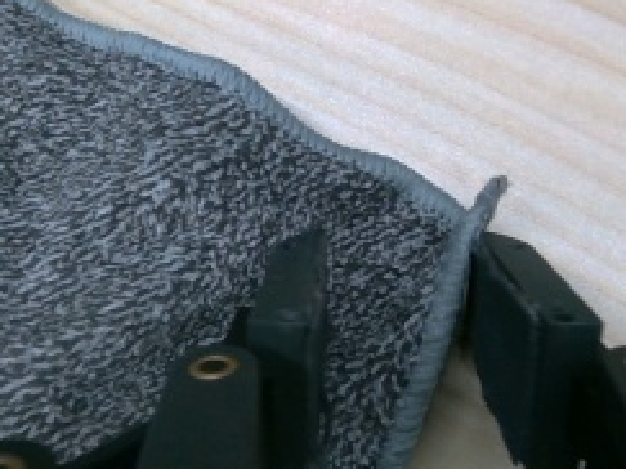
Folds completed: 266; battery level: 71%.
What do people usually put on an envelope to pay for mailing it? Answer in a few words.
A postage stamp

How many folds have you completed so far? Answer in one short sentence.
I have completed 266 folds.

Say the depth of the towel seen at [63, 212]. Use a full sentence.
Seen from the camera, the towel seen at [63, 212] lies at a depth of 4.1 in.

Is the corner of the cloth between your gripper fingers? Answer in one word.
Yes

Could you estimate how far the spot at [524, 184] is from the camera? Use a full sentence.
The camera sees the spot at [524, 184] at a depth of 4.6 in.

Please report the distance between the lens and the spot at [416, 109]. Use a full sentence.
In camera coordinates, the spot at [416, 109] has a depth of 5.0 in.

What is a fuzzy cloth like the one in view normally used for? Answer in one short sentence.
It is normally used for wiping and drying surfaces.

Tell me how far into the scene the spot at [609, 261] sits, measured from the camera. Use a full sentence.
Judging by eye, the spot at [609, 261] is 4.4 in from the camera.

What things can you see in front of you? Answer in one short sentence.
I can see a grey fuzzy cloth with a stitched edge, a light wooden surface and my dark gripper fingers.

